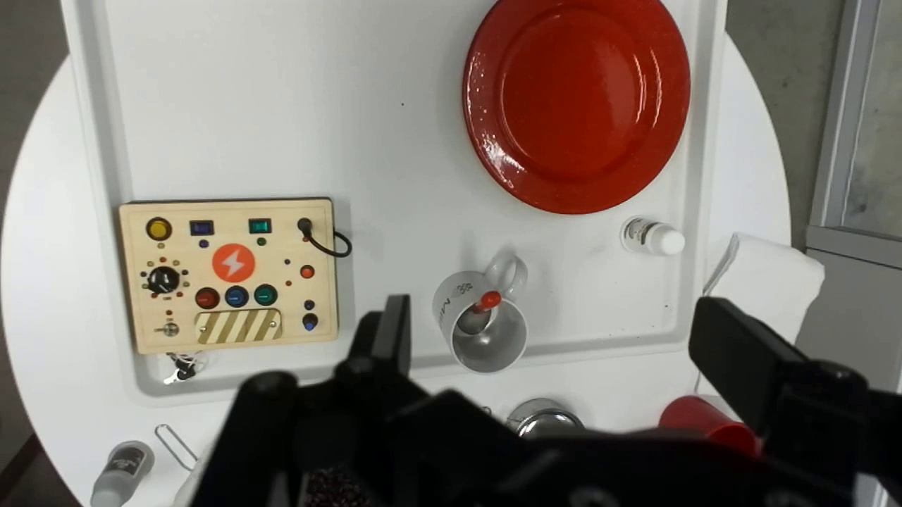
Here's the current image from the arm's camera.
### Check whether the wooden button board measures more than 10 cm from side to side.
Yes.

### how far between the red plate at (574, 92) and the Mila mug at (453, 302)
~26.3 cm.

